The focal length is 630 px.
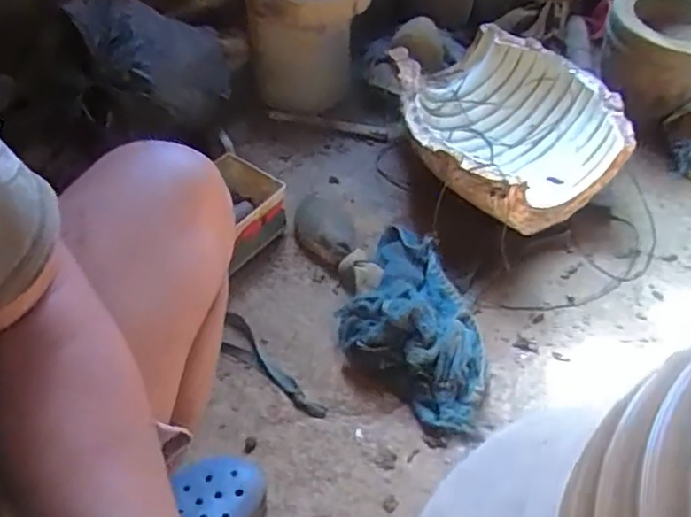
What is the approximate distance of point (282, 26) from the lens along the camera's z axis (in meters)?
1.01

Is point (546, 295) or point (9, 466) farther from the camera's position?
point (546, 295)

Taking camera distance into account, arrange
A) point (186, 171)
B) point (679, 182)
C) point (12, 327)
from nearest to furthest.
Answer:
point (12, 327), point (186, 171), point (679, 182)

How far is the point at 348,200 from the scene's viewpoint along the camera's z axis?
3.414 ft

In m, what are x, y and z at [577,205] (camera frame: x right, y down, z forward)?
(0.347, -0.079, 0.946)

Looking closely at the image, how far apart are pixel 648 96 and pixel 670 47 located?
87 millimetres

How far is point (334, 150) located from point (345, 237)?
0.23 m

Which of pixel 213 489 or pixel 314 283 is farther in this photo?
pixel 314 283

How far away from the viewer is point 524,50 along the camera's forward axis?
1.02 meters

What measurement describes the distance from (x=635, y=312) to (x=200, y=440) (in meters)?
0.62

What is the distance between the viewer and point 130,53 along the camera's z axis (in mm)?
840

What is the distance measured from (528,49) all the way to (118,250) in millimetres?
798

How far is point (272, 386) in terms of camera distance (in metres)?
0.81

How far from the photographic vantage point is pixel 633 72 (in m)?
1.03

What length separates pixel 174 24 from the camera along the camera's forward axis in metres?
0.93

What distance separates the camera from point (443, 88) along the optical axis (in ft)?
3.48

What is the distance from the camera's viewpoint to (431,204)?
1009 millimetres

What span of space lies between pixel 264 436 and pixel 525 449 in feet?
1.24

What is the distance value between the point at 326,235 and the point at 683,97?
63.5cm

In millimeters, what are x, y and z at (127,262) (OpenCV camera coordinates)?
(-161, 3, 466)

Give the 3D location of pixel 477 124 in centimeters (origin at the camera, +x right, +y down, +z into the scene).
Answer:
(22.0, -22.5, 105.7)

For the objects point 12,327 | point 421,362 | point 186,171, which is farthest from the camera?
point 421,362

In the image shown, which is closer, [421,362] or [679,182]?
[421,362]
